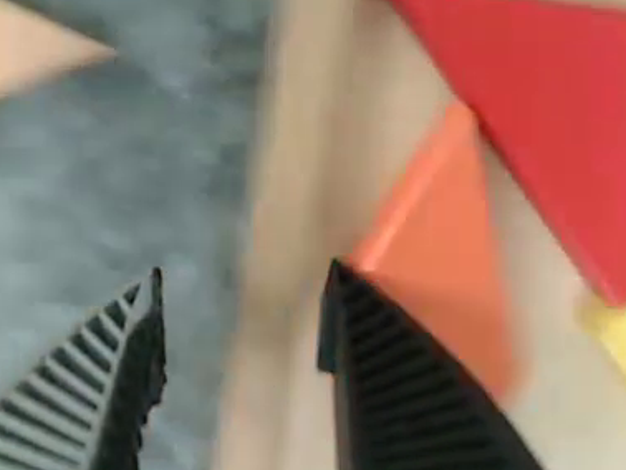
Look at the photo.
What's the camera depth reading for the surface at (307, 333)? [mm] Roughly is fine. Just the number. -> 135
What depth does the camera see the surface at (500, 81) at? [mm] Roughly is fine. Just the number. -> 120
Under 90mm from the camera, the surface at (606, 462)? -> No
Let me check the distance from the surface at (307, 333) to the surface at (597, 325). [mm] Roughly is fine. Just the number. -> 50
